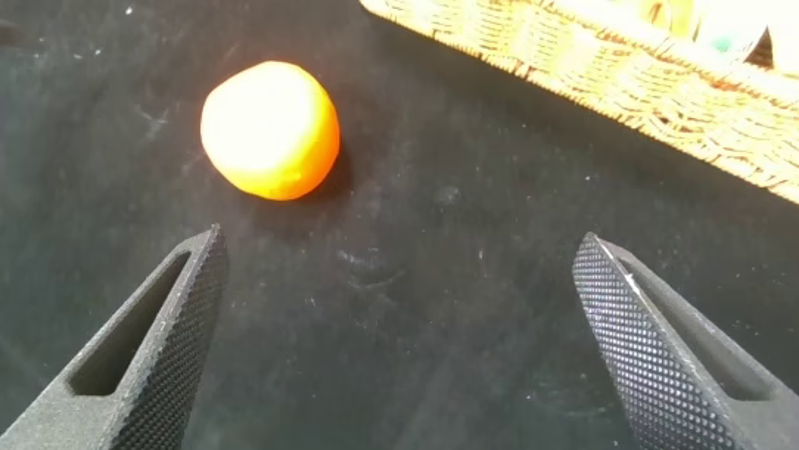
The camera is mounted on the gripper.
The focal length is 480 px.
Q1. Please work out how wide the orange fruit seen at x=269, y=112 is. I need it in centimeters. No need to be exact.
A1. About 7 centimeters

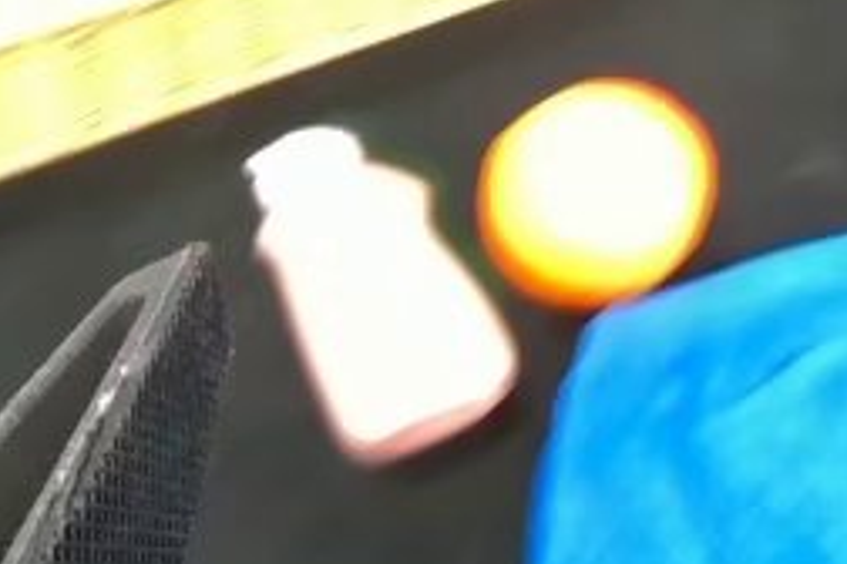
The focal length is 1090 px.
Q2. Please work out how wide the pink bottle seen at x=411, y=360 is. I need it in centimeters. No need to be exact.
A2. About 6 centimeters

